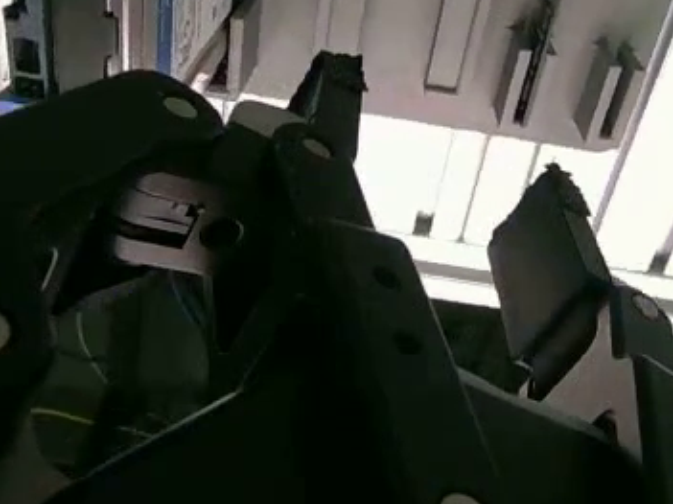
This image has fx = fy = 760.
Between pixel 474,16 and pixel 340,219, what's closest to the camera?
pixel 340,219
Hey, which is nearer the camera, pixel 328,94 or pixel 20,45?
pixel 328,94
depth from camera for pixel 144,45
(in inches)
7.2 inches
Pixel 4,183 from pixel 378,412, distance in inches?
1.7 inches
